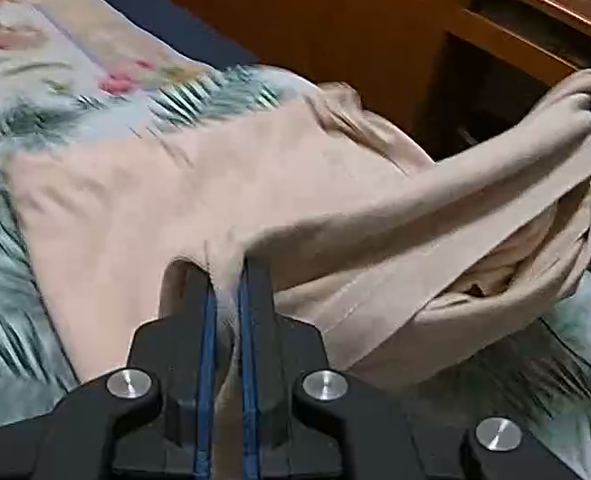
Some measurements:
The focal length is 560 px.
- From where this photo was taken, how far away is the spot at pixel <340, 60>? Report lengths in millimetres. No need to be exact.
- Measured from the camera, the spot at pixel <340, 60> is 1492 millimeters away.
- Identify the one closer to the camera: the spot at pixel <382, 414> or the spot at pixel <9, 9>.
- Of the spot at pixel <382, 414> and the spot at pixel <9, 9>, the one in front from the camera's view is the spot at pixel <382, 414>.
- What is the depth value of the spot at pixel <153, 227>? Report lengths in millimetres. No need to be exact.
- Seen from the camera, the spot at pixel <153, 227> lies at a depth of 290 millimeters.
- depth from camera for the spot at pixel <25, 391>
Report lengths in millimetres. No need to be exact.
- From the lens, the spot at pixel <25, 391> is about 221 millimeters away.
